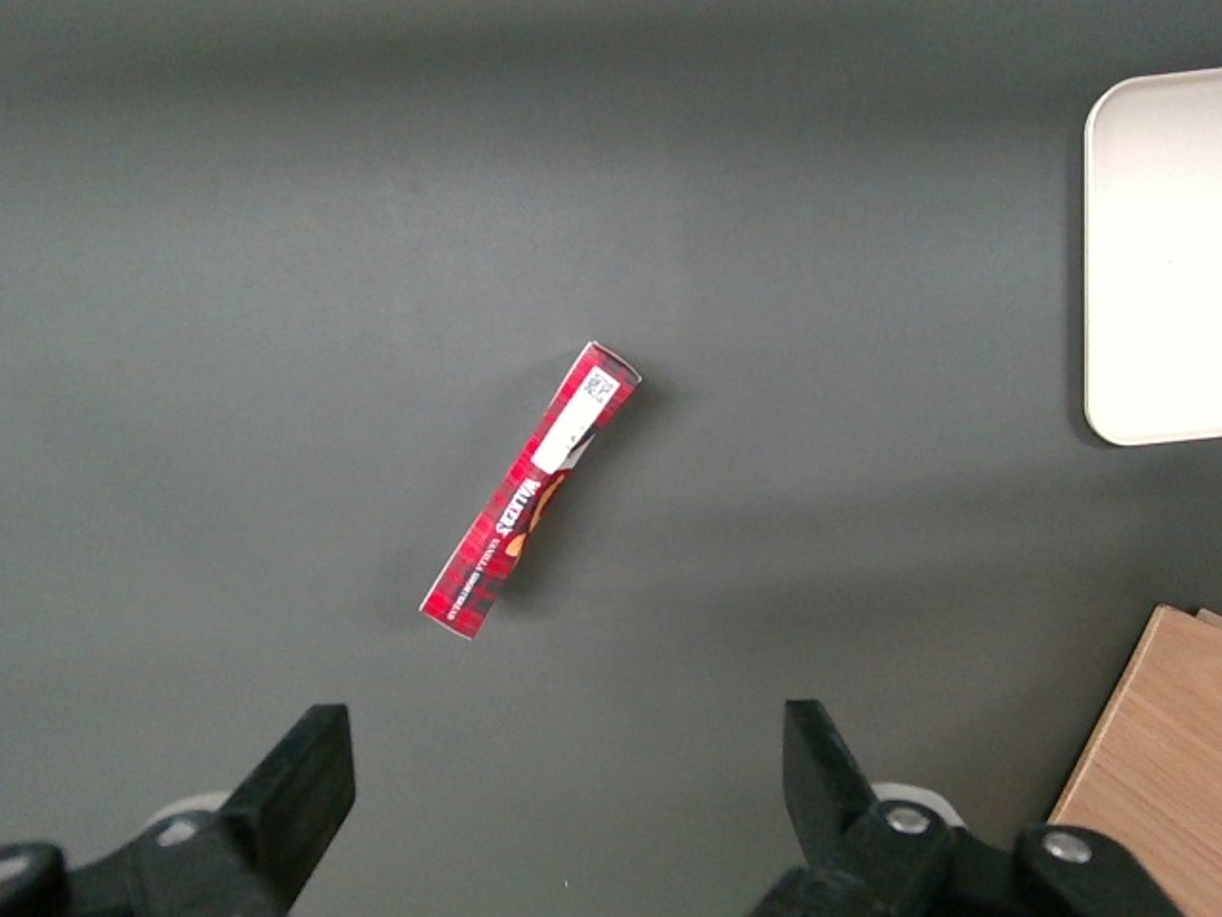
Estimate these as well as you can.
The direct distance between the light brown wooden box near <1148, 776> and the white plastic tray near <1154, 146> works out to 461 mm.
